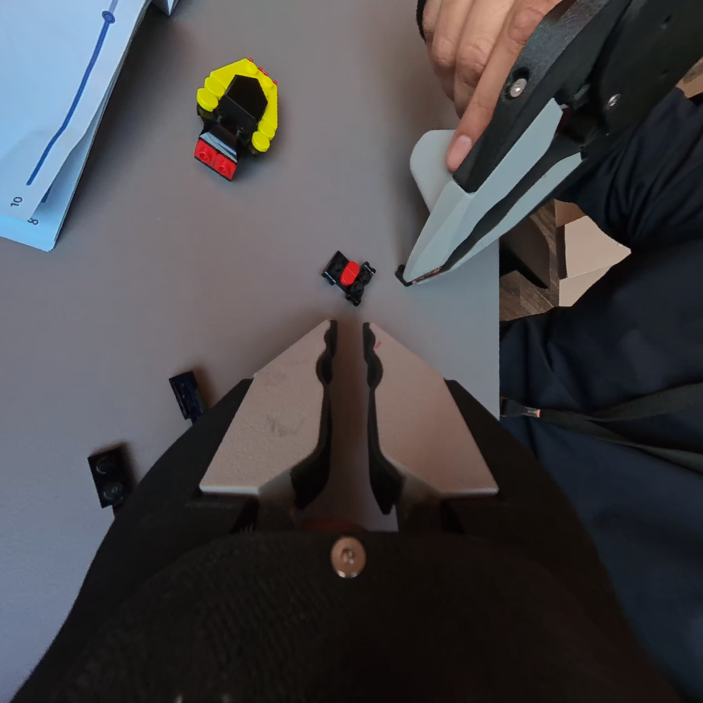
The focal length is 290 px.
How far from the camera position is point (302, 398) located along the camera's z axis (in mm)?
87

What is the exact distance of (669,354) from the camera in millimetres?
235

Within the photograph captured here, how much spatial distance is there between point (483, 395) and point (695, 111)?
1.084ft

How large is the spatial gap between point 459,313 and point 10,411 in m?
0.238

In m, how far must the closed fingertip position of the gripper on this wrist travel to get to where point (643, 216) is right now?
0.350

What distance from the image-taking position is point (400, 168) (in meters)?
0.217

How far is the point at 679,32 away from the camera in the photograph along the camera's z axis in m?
0.107

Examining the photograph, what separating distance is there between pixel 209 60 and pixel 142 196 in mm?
85

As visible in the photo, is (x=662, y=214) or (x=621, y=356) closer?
(x=621, y=356)

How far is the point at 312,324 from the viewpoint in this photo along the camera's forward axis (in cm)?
14.9

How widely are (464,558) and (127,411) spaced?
108 mm

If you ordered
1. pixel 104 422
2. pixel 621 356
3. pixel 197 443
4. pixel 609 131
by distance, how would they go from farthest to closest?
pixel 621 356 > pixel 609 131 > pixel 104 422 > pixel 197 443

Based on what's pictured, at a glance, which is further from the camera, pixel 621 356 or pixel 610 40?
pixel 621 356

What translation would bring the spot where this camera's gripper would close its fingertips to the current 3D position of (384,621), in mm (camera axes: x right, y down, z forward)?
(5, 54, -109)

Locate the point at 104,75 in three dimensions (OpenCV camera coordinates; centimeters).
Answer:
(-8.2, -9.2, 9.8)

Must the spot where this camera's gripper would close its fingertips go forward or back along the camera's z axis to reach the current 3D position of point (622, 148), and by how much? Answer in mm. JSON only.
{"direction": "forward", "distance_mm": 144}

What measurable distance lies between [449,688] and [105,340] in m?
0.123

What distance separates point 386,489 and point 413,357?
47mm

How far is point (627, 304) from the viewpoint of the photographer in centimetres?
26.6

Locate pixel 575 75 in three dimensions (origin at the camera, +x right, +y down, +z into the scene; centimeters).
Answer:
(8.1, -9.9, 10.6)

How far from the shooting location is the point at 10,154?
88 mm

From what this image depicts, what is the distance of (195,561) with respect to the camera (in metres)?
0.049

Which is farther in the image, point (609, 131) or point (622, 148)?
point (622, 148)

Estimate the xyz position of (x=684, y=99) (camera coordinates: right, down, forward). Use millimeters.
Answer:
(305, -230, 270)

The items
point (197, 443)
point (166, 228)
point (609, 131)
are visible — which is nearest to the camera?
point (197, 443)

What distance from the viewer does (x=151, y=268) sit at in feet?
0.366

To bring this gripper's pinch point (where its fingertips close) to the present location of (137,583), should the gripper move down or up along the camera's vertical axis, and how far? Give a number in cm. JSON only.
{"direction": "down", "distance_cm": 5.4}
